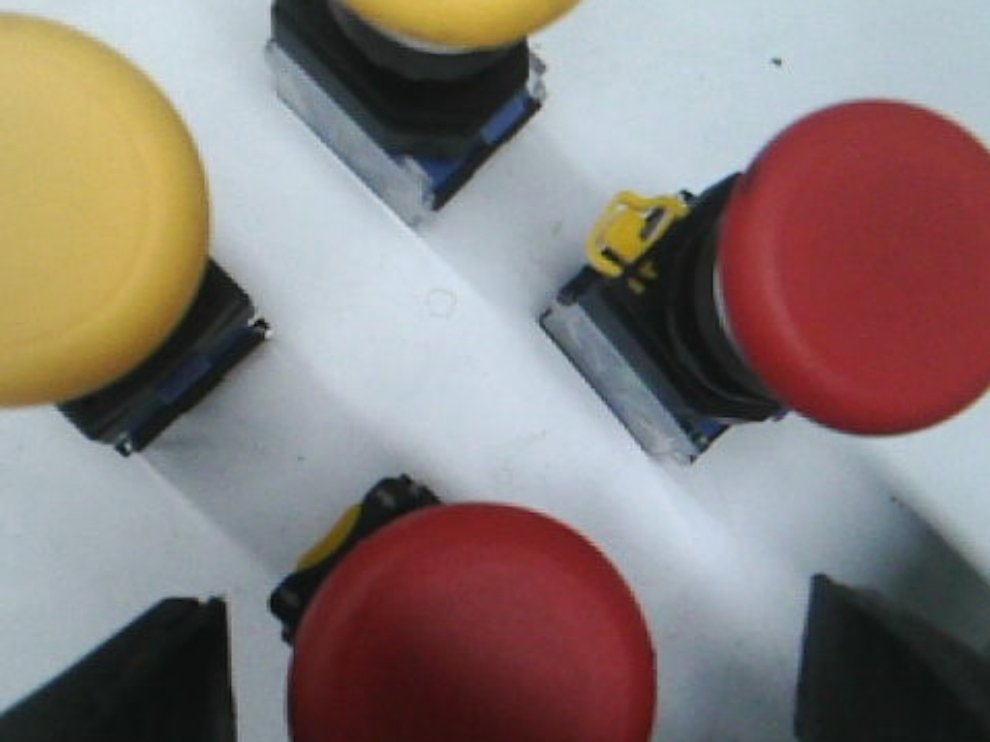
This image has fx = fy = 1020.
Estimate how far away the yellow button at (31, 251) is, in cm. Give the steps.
Physical size ≈ 3.7 cm
Endpoints: (31, 17), (31, 404)
Size in the image = 404 − 17 = 387 px
Depth = focal length × physical size ÷ size in the image = 1020 × 3.7 ÷ 387 = 9.8 cm
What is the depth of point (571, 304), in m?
0.17
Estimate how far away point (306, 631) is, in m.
0.10
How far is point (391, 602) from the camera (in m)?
0.10
